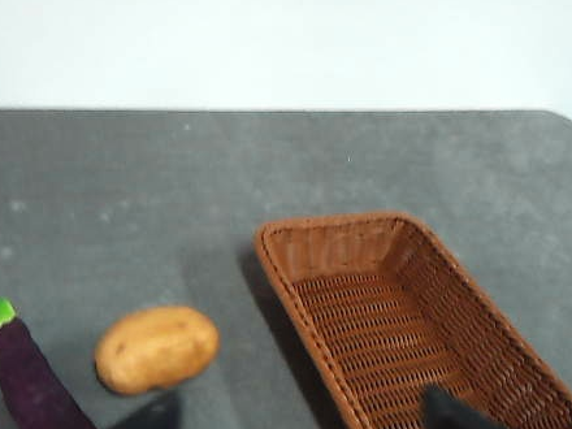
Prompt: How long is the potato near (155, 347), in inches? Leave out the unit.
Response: 4

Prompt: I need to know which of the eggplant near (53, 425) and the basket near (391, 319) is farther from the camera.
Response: basket

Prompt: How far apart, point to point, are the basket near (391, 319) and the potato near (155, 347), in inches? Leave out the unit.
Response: 10

